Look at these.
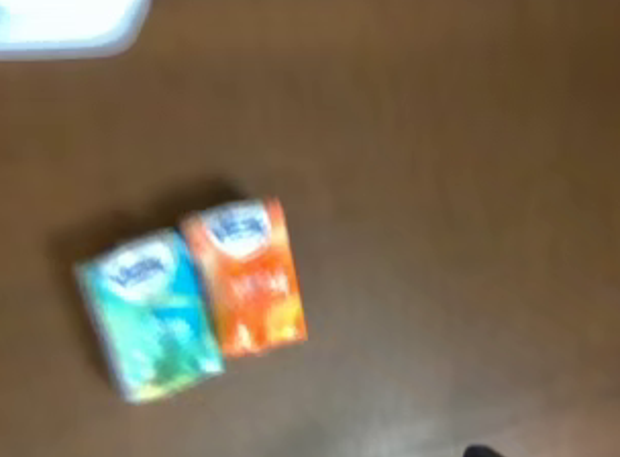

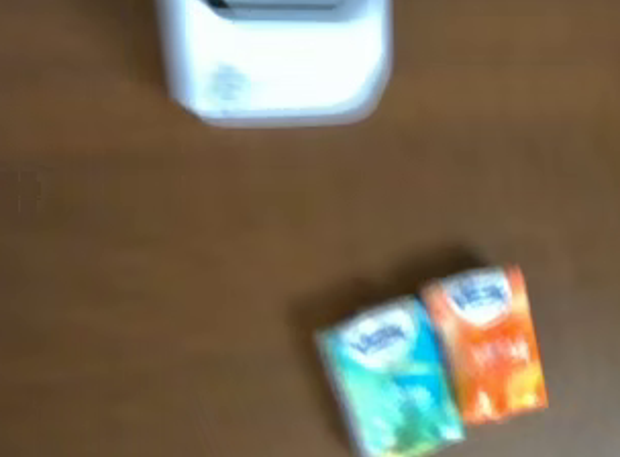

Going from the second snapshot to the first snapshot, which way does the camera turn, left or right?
Right.

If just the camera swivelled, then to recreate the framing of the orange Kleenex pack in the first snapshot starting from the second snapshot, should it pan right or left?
Right.

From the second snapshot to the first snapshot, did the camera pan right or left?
Right.

